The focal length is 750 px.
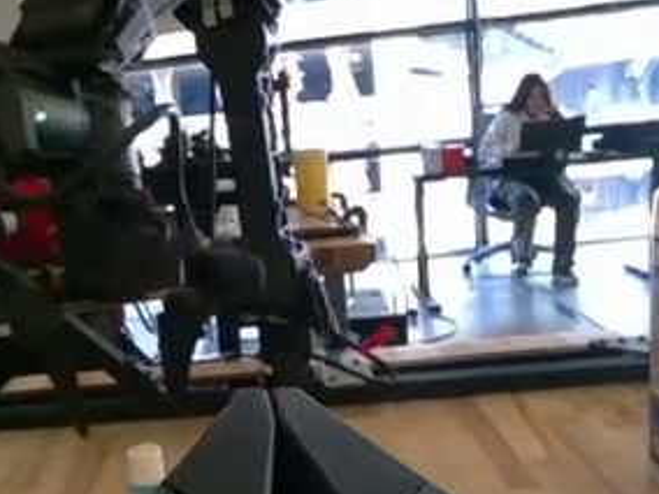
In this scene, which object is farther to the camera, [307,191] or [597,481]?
[307,191]

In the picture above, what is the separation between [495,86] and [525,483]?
4.400 metres

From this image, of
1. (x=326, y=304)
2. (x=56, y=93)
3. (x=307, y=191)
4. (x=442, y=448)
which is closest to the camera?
(x=56, y=93)

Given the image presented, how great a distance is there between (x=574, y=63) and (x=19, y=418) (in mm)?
4505

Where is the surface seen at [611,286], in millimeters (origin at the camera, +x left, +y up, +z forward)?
(-1475, -219, 4302)

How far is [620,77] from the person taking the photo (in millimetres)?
4714

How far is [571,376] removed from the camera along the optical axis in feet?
2.565

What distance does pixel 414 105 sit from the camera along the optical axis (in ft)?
15.619

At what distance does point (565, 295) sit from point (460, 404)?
11.743 feet

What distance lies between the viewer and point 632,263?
456.9cm

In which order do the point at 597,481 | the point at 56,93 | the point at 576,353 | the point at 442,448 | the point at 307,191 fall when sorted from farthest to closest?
the point at 307,191 > the point at 576,353 > the point at 442,448 > the point at 597,481 > the point at 56,93

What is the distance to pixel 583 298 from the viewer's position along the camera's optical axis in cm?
407.8

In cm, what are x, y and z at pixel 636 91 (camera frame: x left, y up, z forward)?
(-172.2, 87.6, 470.7)

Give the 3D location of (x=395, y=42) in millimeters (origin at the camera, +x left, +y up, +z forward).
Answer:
(-372, 1217, 4747)

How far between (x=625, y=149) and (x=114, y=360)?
163.13 inches

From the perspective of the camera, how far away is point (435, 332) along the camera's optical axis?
145.77 inches

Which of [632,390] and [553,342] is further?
[553,342]

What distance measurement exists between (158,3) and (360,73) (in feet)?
14.277

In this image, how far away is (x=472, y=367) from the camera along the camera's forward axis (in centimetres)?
81.5

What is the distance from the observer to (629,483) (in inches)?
22.75

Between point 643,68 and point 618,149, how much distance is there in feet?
2.012

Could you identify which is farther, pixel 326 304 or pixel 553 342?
pixel 553 342

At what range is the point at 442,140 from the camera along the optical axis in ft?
15.620
